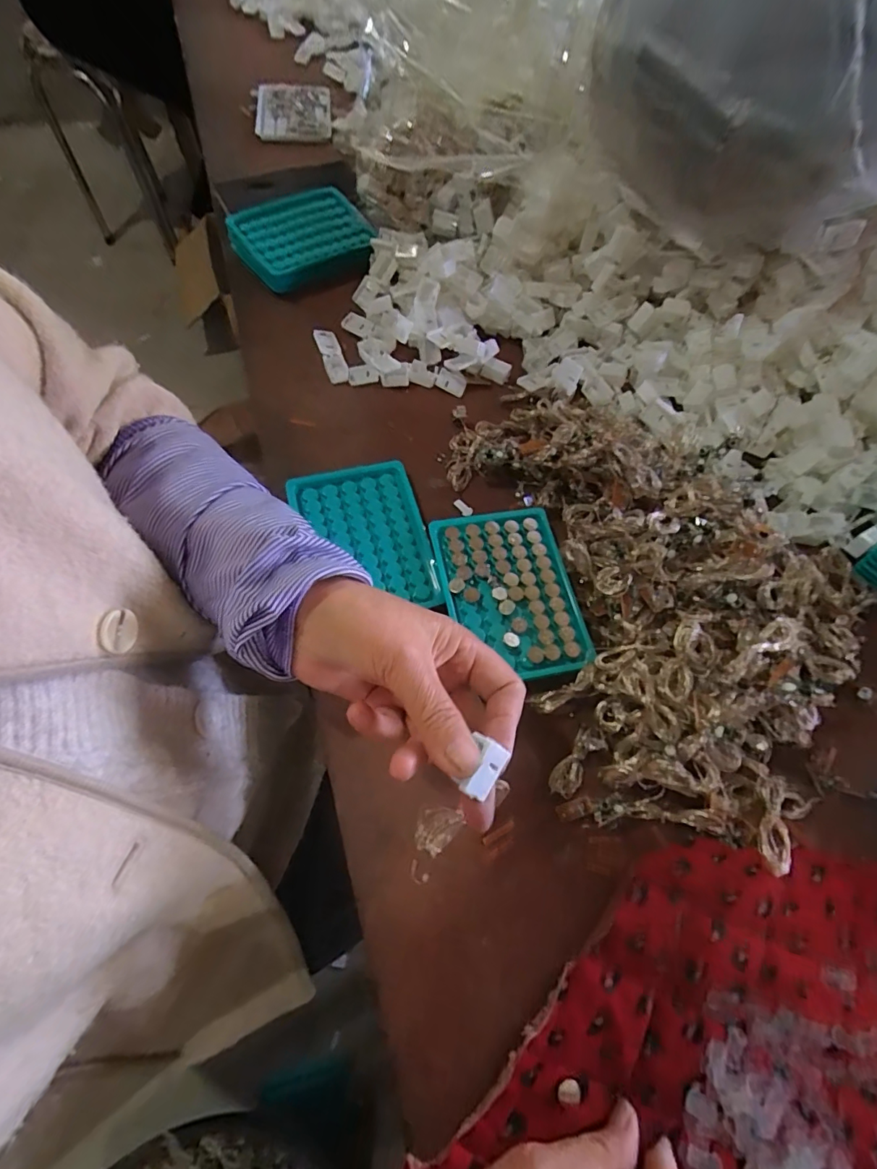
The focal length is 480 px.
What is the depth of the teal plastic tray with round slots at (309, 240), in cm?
51.4
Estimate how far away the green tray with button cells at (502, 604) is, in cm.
35.9
